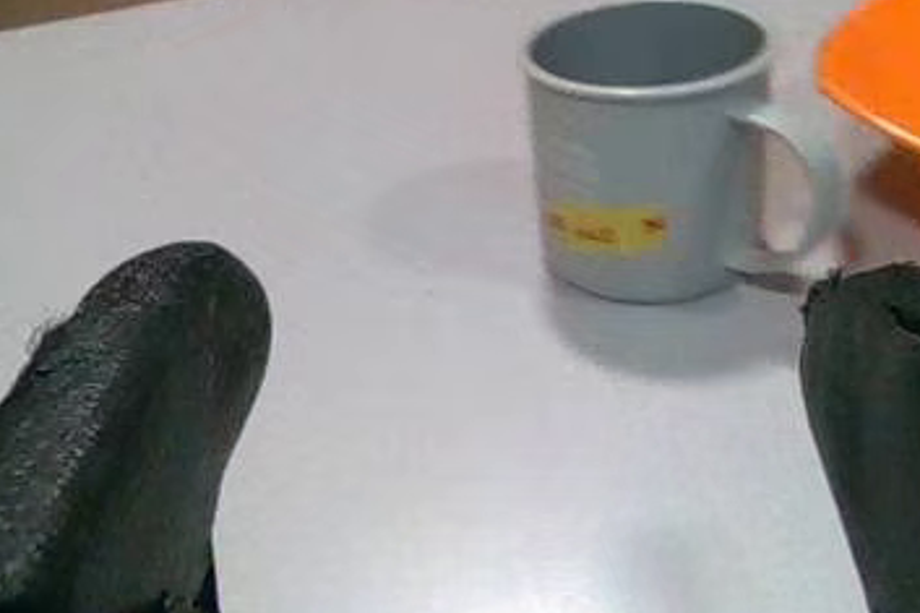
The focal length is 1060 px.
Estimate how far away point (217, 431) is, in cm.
8.9
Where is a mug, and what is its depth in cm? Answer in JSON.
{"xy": [616, 186], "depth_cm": 31.5}
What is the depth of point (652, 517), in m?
0.27
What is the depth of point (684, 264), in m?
0.33
